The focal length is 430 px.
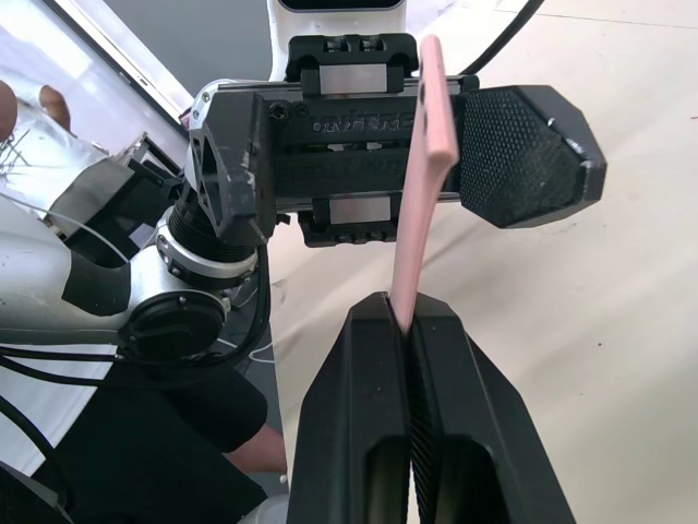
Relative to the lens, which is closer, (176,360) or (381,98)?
(381,98)

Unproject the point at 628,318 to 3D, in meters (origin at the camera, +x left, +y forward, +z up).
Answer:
(-0.128, 0.197, -0.024)

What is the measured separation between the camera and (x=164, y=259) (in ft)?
0.907

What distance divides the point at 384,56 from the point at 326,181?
0.039 meters

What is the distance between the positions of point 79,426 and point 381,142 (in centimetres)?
66.6

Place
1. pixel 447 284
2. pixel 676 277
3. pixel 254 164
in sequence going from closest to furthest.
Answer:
pixel 254 164, pixel 676 277, pixel 447 284

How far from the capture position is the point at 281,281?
0.412 m

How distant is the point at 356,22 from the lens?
0.429 feet

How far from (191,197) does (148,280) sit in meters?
0.068

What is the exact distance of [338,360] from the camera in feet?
0.228

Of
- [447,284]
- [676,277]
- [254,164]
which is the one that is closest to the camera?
[254,164]

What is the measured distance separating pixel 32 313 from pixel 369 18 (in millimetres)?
249

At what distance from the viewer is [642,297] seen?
19.9cm

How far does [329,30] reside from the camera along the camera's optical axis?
13.0cm

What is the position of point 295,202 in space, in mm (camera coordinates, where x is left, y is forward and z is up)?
(17, 133, 19)

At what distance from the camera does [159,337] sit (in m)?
0.288

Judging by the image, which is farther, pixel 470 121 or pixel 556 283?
pixel 556 283

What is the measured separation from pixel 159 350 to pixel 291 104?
9.26 inches

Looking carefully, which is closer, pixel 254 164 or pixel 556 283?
pixel 254 164

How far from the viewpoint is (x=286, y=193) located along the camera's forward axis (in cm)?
12.9

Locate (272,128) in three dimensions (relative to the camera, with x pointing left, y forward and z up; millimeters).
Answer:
(22, 117, 37)

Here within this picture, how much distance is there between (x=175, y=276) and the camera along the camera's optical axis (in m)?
0.276

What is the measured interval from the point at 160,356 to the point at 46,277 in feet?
0.287
